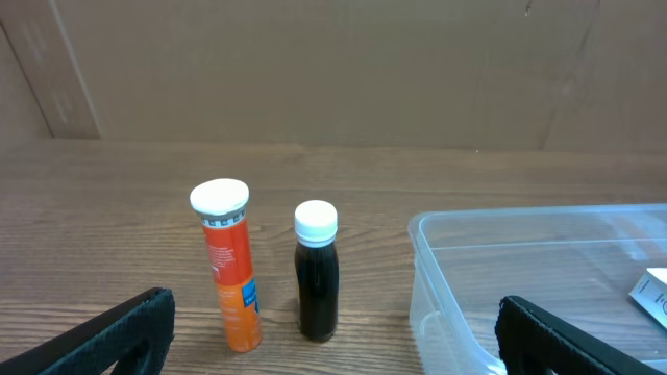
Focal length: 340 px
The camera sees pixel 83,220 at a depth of 40.8 cm.
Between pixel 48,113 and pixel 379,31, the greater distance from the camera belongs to pixel 48,113.
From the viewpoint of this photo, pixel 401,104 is 57.8 cm away.
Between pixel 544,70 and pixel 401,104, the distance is 23.2 cm.
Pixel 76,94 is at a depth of 58.4 cm.
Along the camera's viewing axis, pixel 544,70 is 54.1 cm out.
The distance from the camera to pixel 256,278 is 33.1 cm.
